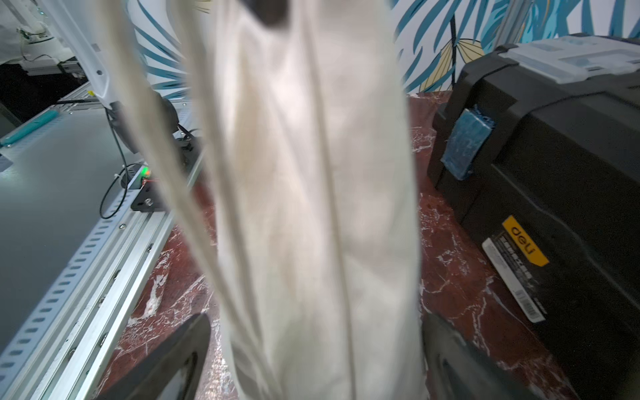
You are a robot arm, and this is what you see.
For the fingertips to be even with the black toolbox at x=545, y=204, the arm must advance 4.5 in.
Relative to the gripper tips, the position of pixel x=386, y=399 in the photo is lower.
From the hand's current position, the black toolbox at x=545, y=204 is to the right.
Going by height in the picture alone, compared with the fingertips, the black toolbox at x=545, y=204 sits higher.
